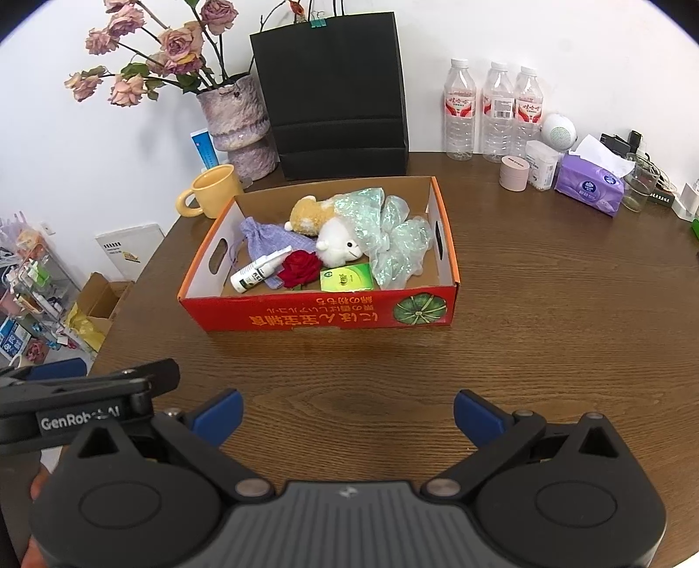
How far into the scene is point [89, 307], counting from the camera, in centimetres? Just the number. 117.0
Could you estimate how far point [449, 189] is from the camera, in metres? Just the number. 0.545
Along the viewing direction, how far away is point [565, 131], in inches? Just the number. 18.4
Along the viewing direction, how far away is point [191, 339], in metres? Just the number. 0.417
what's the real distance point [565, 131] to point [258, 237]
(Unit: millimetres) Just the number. 627
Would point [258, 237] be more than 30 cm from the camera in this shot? Yes.
